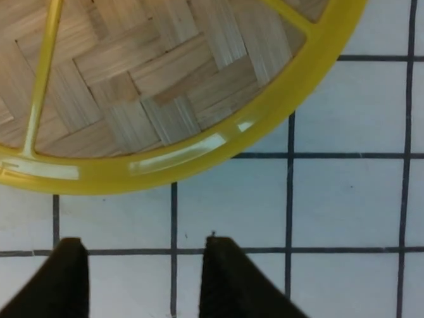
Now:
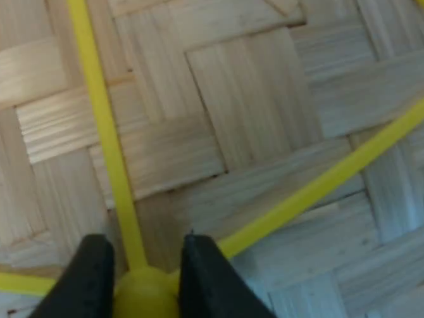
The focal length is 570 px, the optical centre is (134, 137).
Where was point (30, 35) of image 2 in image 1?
out of view
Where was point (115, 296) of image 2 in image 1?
on the gripper
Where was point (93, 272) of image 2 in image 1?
on the gripper
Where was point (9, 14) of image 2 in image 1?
out of view
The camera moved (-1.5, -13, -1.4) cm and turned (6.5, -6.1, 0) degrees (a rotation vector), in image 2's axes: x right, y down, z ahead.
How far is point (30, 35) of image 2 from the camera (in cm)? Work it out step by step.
Match in image 1: out of view, so can't triangulate
Depth: about 13.5 cm
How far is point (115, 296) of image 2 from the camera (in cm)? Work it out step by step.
Match in image 1: it moves with the camera, so can't triangulate
Depth: about 10.8 cm
